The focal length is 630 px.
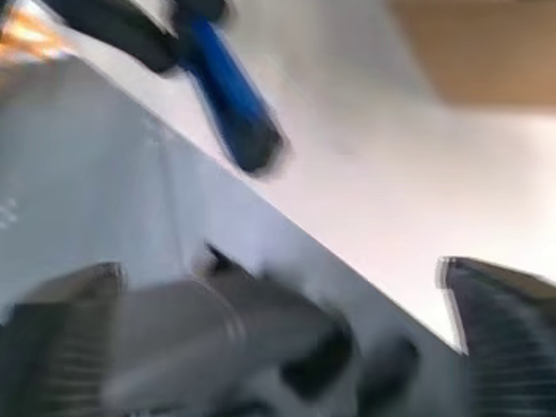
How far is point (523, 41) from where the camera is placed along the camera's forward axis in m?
0.159

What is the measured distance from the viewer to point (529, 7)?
0.477 ft

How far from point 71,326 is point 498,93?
15.2 centimetres

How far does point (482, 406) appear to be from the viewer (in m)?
0.089

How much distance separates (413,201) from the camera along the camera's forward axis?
20.2 cm

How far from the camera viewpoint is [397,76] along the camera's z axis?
0.707ft

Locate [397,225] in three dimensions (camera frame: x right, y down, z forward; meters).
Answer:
(0.038, 0.005, 0.203)

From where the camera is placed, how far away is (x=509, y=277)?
90mm

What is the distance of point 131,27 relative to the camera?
7.67 inches

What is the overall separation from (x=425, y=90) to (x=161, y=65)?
8.7 centimetres

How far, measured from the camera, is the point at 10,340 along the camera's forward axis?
0.237ft

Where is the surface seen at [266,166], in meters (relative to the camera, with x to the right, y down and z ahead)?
(-0.003, -0.012, 0.172)

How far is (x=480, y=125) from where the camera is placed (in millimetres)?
197

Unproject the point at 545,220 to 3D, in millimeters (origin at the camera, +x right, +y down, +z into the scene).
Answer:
(77, 3, 180)
